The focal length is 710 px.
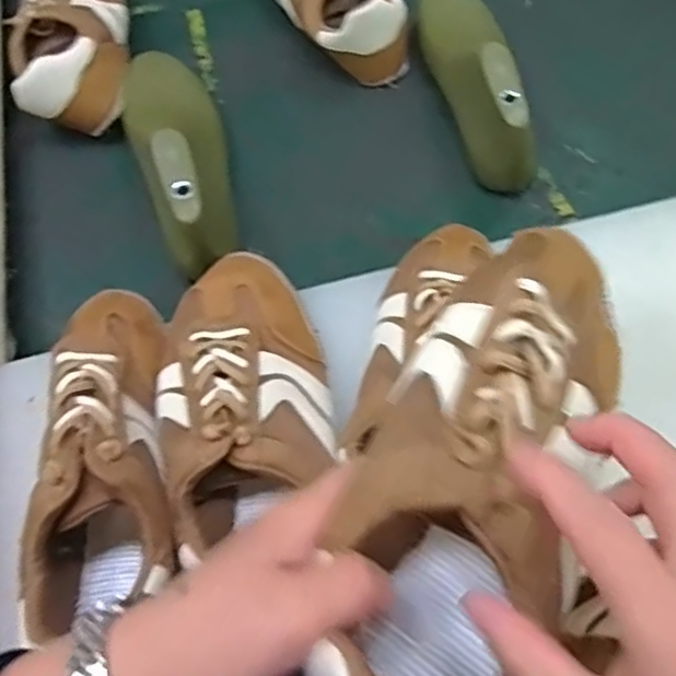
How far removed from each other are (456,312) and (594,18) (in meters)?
0.594

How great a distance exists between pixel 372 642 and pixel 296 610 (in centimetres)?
7.4

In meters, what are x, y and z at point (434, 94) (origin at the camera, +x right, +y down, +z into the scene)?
(0.097, -0.246, 0.694)

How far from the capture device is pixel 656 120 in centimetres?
66.2

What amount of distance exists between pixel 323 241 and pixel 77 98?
0.854ft

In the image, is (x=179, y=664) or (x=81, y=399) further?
(x=81, y=399)

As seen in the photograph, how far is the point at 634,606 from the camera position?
20.7 cm

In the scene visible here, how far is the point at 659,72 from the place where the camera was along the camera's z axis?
2.264 feet

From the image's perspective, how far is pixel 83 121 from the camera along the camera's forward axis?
651 mm

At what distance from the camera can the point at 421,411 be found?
0.906 ft

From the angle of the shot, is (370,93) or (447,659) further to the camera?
(370,93)

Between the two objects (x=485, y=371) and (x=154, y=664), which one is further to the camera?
(x=485, y=371)

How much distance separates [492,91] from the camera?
0.579m

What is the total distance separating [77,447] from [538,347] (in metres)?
0.263

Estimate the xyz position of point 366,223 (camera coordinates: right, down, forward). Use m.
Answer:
(0.026, -0.104, 0.636)

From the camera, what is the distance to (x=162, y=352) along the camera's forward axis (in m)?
0.486

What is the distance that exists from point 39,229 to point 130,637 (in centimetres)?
47.4

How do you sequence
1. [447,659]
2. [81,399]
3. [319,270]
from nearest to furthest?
[447,659] → [81,399] → [319,270]

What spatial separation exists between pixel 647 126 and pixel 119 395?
1.759 ft

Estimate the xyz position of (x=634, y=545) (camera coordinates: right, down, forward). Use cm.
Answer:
(8.9, 6.2, 21.7)

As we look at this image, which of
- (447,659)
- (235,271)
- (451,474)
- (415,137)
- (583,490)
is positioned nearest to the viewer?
(583,490)

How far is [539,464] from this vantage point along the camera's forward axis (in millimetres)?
234

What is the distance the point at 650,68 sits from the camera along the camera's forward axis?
2.277 ft
